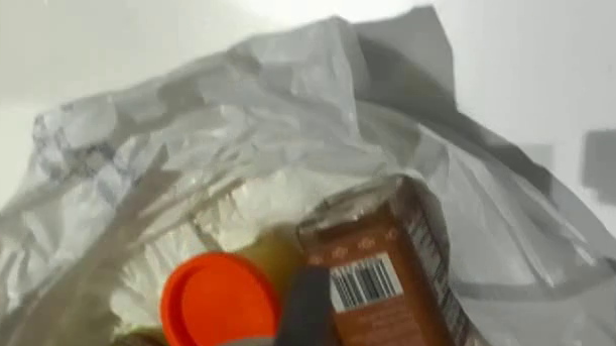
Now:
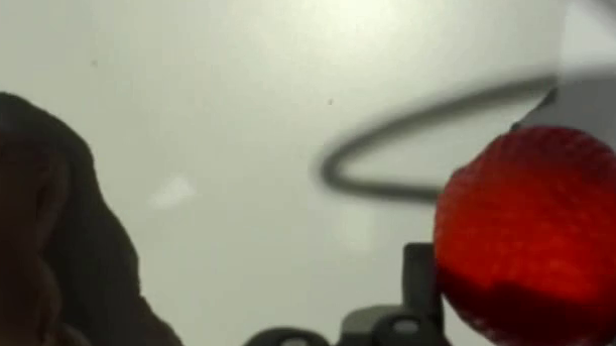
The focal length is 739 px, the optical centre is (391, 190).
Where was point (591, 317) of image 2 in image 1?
moved
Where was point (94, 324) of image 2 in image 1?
out of view
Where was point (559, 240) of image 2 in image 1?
out of view
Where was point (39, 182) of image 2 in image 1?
out of view
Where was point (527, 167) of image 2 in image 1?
out of view
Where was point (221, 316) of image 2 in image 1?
out of view
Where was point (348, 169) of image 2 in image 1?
out of view
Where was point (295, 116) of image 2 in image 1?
out of view
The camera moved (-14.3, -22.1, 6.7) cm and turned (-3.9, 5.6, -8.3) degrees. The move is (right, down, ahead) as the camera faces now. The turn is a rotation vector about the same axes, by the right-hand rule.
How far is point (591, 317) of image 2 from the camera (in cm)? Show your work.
Same point in image 1: it moved, so can't triangulate
Depth by eye ~ 13.8 cm
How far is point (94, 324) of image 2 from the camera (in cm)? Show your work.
Same point in image 1: out of view, so can't triangulate
Depth by eye ~ 24.2 cm
